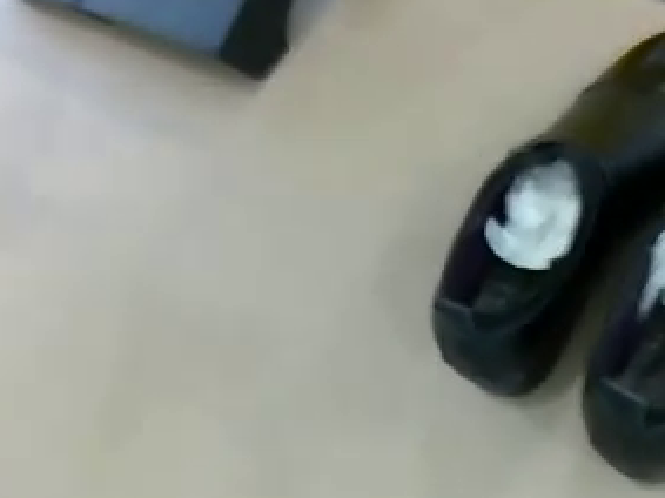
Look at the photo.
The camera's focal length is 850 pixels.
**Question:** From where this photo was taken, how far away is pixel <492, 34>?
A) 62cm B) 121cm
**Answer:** A

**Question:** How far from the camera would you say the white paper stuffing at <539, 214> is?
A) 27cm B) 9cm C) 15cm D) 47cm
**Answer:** D

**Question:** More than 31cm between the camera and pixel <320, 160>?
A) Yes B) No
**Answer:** A

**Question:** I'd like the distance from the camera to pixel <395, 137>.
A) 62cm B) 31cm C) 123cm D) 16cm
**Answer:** A

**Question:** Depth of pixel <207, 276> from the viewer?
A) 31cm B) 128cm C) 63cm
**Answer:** C

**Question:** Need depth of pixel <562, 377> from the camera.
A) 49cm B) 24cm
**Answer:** A

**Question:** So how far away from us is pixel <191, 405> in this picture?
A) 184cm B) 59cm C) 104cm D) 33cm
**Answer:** B

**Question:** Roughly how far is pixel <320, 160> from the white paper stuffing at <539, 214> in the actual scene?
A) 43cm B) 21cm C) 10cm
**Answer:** B

